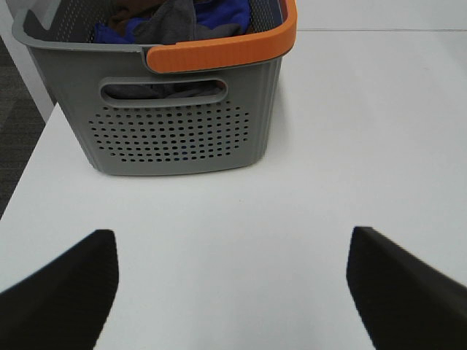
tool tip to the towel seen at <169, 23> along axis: 0.380 m
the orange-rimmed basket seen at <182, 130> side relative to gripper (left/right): left
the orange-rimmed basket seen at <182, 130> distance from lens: 0.392 m
